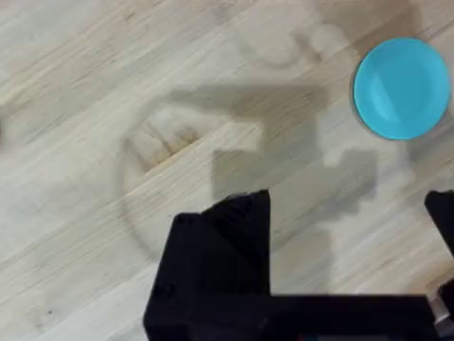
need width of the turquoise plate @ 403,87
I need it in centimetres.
11.7 centimetres.
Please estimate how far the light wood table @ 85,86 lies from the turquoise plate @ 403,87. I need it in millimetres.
352 millimetres.
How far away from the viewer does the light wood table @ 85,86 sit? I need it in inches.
14.5 inches.
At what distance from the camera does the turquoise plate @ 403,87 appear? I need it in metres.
0.398 metres.
